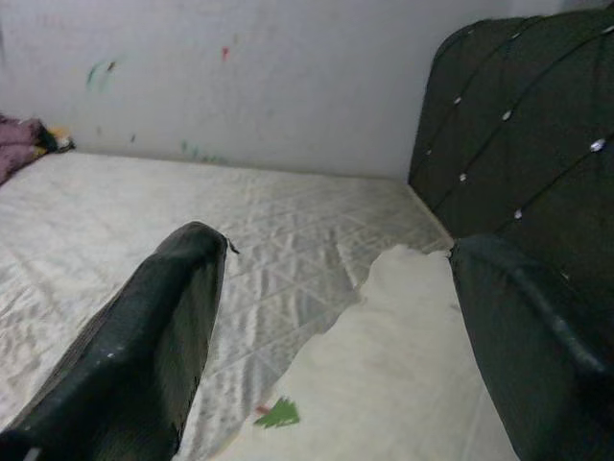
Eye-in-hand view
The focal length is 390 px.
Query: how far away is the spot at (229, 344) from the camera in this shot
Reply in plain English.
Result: The camera is 615 mm from the spot at (229, 344).
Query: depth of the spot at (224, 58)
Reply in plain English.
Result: Its depth is about 1267 mm.
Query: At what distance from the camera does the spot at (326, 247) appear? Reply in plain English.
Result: That's 930 mm.
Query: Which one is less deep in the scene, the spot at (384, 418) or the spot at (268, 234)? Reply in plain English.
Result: It looks like the spot at (384, 418) is nearer.
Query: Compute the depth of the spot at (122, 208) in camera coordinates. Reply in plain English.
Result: Estimated at 1004 mm.
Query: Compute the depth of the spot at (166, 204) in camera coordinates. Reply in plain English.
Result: Maybe 1054 mm.
